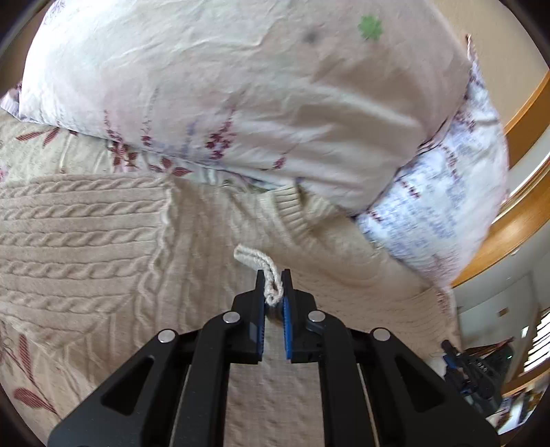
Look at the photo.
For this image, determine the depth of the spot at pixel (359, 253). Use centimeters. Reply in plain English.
Along the camera's viewing axis, the spot at pixel (359, 253) is 25.8 centimeters out.
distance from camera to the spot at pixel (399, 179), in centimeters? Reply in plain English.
The distance between the lens and the spot at pixel (399, 179) is 25.2 centimeters.
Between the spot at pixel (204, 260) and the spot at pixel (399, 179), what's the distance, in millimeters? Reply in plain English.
Taking depth into account, the spot at pixel (204, 260) and the spot at pixel (399, 179) are 264 millimeters apart.
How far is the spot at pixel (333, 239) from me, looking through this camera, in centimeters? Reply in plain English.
The spot at pixel (333, 239) is at a depth of 24.1 centimeters.
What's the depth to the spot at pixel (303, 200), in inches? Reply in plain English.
Along the camera's viewing axis, the spot at pixel (303, 200) is 8.5 inches out.
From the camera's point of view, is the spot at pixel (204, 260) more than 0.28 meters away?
No.
